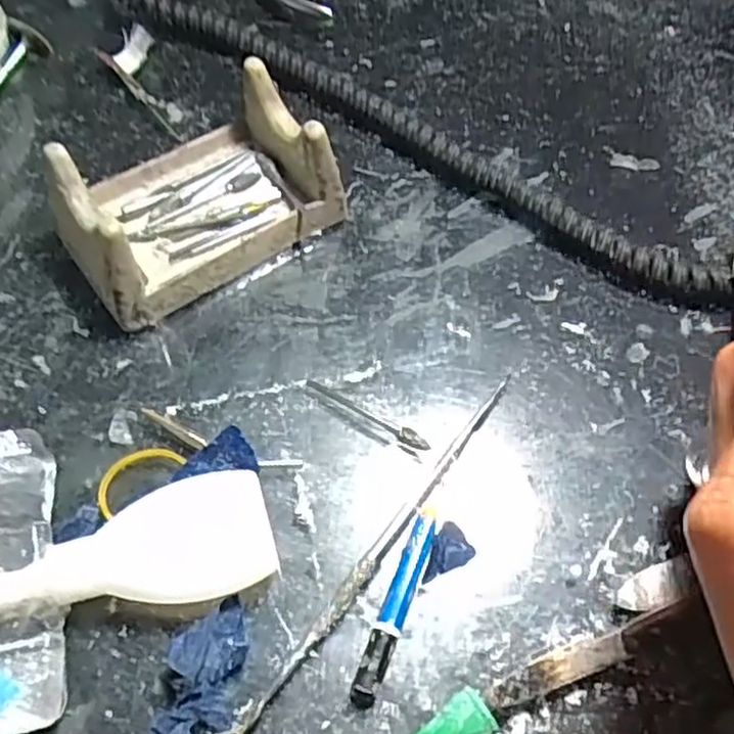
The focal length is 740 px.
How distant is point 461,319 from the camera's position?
0.919 feet

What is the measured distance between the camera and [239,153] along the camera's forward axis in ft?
1.00

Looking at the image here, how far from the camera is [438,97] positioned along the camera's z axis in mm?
340

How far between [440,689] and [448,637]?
0.050ft

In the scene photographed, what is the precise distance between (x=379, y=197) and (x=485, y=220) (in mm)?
45

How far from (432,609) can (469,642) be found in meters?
0.01

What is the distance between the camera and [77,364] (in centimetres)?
26.3

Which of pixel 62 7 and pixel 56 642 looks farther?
pixel 62 7

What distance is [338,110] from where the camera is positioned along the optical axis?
32.9 centimetres

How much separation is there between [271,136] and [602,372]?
0.16m

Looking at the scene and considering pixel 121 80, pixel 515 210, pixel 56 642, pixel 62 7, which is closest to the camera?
pixel 56 642

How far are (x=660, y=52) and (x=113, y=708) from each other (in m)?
0.36

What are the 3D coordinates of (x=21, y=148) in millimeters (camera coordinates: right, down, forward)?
(-147, -93, 314)

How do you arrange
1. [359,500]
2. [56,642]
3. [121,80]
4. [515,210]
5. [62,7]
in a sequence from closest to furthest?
[56,642], [359,500], [515,210], [121,80], [62,7]

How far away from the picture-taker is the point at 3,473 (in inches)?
8.96

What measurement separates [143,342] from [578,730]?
18.8cm

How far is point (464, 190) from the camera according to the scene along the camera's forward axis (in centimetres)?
30.8

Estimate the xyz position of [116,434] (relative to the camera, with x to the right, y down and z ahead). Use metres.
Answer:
(-0.084, 0.023, 0.248)

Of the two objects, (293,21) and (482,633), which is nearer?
(482,633)

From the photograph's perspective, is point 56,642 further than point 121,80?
No

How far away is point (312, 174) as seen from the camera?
276 millimetres

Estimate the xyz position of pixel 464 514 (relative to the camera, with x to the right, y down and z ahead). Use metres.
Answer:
(0.031, 0.047, 0.236)

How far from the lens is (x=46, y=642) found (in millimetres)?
214
